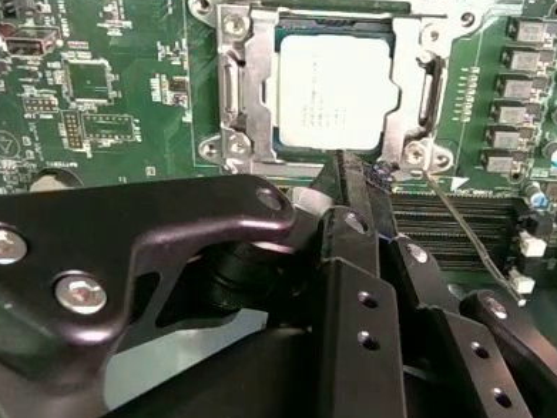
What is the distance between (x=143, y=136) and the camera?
230 mm

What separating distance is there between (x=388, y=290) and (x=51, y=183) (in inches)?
7.09

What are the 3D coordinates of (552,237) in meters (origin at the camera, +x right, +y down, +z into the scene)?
(0.120, 0.013, 0.241)

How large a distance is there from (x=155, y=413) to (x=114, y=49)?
0.175m

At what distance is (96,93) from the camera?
222 mm

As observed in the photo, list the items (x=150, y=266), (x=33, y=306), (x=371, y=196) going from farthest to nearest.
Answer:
(x=371, y=196)
(x=150, y=266)
(x=33, y=306)

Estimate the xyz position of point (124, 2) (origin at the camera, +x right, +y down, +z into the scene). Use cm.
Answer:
(-5.4, -7.3, 20.4)

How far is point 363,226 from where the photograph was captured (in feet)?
0.401

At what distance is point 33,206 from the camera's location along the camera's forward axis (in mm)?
81

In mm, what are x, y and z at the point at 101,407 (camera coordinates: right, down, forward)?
(-22, 24, 70)

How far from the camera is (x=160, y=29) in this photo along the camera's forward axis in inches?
8.18

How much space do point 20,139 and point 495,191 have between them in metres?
0.197

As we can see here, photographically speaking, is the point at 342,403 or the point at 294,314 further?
the point at 294,314

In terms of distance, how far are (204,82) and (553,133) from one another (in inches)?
5.43

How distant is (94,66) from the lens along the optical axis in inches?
8.53

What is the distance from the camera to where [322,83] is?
8.08 inches

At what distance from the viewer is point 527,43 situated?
0.652 feet

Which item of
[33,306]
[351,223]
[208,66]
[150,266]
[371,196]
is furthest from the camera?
[208,66]

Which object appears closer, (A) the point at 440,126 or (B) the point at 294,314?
(B) the point at 294,314

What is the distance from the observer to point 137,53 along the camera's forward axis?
0.213 m

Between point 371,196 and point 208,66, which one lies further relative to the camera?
point 208,66

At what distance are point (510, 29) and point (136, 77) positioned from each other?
139 millimetres

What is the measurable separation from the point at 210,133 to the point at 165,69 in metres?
0.030
